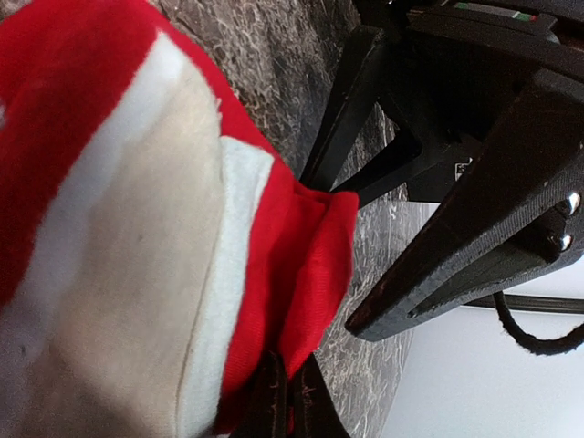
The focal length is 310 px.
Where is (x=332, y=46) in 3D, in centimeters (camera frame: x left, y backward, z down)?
(-2.6, -14.9, -9.2)

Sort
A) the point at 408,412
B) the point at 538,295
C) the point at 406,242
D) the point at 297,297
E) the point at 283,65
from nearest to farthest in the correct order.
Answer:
1. the point at 297,297
2. the point at 283,65
3. the point at 406,242
4. the point at 408,412
5. the point at 538,295

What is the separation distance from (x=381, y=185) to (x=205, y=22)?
8.9cm

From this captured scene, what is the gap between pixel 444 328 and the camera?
2.225 ft

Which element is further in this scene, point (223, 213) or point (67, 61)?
point (223, 213)

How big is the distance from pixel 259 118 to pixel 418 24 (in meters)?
0.061

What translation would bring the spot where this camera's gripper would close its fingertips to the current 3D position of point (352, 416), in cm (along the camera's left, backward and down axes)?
(-6.2, -14.3, 12.5)

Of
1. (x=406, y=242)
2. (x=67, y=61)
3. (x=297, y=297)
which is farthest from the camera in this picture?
(x=406, y=242)

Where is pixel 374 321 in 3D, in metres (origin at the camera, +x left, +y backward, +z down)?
(-0.024, -0.076, 0.027)

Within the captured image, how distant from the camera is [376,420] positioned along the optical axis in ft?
1.160

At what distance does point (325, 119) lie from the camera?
0.103 m

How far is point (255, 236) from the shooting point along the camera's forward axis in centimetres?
7.7

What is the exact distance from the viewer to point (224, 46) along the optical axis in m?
0.082

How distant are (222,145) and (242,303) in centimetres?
3.7

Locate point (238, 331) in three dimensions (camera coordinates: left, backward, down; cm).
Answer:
(1.0, -7.0, 2.6)

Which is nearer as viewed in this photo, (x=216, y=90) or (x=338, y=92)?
(x=216, y=90)

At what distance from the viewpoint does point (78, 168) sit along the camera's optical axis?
4.2cm

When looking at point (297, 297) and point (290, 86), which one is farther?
point (290, 86)

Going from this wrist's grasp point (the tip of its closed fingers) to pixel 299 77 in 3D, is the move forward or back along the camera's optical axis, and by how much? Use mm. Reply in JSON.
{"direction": "forward", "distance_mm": 28}

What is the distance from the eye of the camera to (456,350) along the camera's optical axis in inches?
23.92

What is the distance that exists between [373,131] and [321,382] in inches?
7.47

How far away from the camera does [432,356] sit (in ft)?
2.024

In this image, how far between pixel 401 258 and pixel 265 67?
77mm

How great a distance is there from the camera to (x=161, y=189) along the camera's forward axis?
0.054 meters

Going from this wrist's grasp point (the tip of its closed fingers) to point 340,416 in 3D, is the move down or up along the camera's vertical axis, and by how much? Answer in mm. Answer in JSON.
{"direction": "down", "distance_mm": 100}

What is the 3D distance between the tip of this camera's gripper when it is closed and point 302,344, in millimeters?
24

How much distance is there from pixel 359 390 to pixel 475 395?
46.6 centimetres
